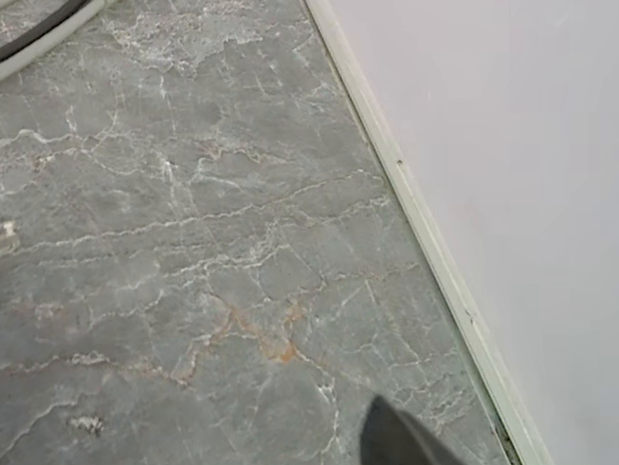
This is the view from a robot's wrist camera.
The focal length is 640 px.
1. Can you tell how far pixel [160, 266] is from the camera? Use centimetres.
Somewhere near 25.1 cm.
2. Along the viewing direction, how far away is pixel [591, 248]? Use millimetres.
Pixel [591, 248] sits about 368 mm away.
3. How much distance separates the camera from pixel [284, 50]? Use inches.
14.3 in or so.
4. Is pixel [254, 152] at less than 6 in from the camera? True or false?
false
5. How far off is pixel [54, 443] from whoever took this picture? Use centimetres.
About 19.9 cm.
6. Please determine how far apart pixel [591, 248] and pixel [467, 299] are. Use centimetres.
My estimate is 6.3 cm.
